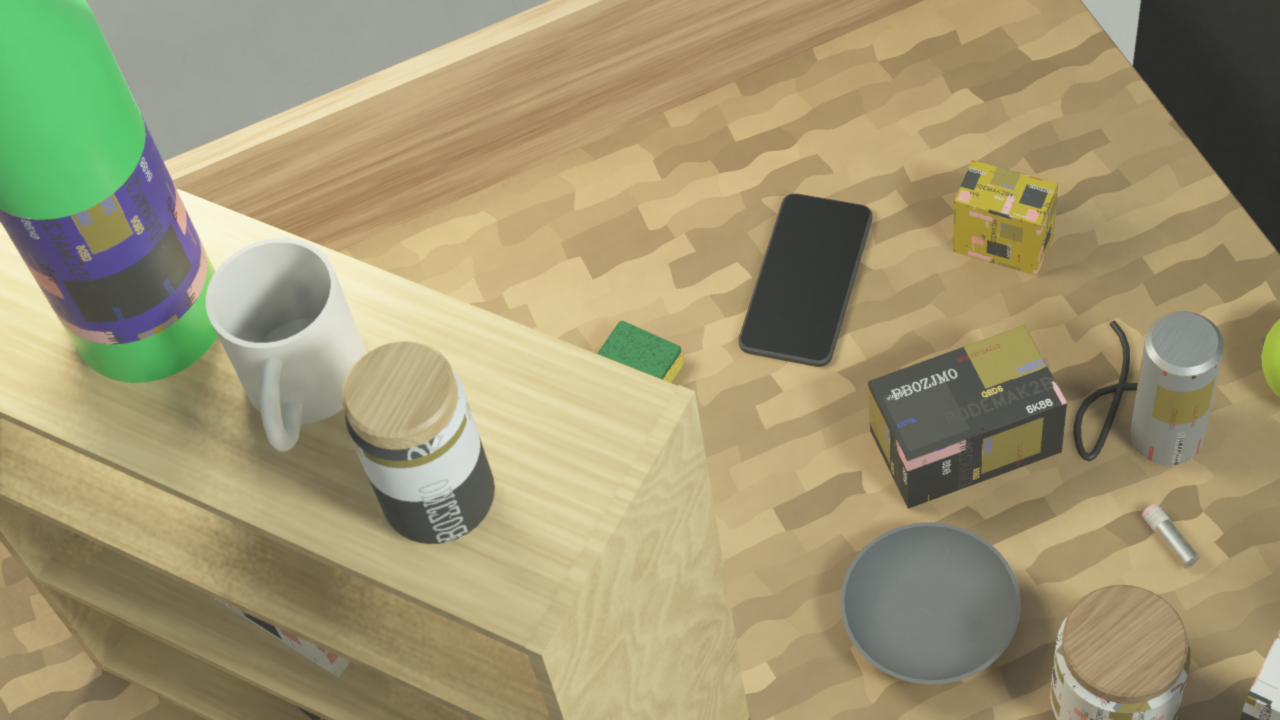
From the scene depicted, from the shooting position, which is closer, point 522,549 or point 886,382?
point 522,549

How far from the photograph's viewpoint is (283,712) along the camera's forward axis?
1.579 metres

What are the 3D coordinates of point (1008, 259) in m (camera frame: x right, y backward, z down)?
(0.287, -1.716, -0.078)

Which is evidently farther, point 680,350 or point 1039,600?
point 680,350

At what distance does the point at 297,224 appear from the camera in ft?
5.767

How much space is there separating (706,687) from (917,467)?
25.9 cm

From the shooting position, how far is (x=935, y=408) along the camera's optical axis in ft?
5.189

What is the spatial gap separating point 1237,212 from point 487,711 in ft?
2.622

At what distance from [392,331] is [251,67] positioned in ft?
6.017

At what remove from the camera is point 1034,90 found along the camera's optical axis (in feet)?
5.959

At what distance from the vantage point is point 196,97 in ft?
9.697

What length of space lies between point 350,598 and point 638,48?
635 mm

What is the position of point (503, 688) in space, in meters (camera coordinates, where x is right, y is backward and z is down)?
(-0.078, -1.256, 0.187)

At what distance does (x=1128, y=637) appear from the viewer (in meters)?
1.443

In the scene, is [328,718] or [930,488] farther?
[930,488]

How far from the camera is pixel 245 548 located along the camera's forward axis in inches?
52.10

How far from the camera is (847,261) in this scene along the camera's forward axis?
1736 mm
